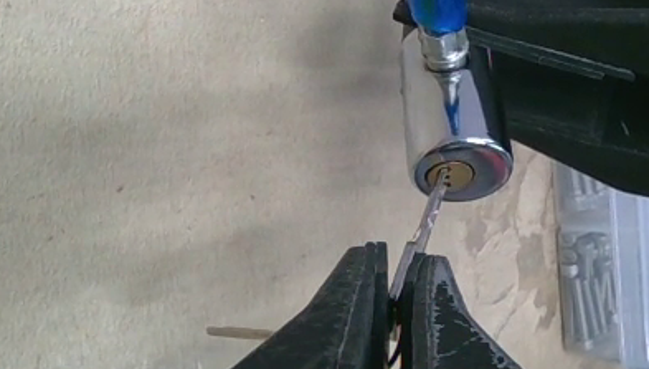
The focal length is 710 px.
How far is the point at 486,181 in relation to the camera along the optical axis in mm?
166

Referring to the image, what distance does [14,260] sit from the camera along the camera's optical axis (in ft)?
0.551

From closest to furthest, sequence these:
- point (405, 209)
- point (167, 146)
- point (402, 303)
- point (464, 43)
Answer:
point (402, 303)
point (464, 43)
point (167, 146)
point (405, 209)

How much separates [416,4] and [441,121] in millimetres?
28

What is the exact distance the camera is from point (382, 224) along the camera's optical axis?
25.0 centimetres

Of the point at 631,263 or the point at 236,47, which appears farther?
the point at 631,263

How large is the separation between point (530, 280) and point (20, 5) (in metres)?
0.235

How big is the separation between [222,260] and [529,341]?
0.173 m

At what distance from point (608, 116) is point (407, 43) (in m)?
0.060

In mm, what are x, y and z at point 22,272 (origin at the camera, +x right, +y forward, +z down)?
(-65, 169, 19)

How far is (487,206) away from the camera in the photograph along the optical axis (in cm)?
29.5

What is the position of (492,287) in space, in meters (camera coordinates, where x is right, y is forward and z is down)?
(0.072, 0.297, 0.044)

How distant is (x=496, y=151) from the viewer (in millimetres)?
161

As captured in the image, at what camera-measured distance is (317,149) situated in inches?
9.00

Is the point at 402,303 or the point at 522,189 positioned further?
the point at 522,189

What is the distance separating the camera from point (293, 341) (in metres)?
0.097

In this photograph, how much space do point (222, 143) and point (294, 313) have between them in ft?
0.187

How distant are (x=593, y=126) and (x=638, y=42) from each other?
3.3 centimetres

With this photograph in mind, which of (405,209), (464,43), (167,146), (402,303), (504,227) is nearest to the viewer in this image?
(402,303)

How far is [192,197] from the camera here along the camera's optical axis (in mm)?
198

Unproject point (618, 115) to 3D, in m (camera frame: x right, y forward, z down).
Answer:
(0.079, 0.182, -0.019)

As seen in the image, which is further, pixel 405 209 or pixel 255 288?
pixel 405 209

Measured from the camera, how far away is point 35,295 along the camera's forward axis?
17.1 centimetres
